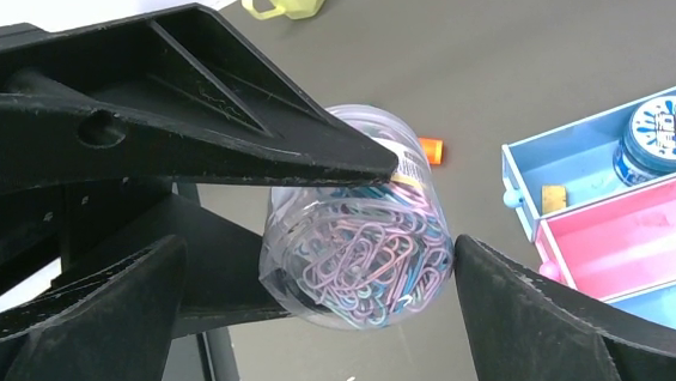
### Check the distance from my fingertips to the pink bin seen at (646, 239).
I estimate 15.8 in.

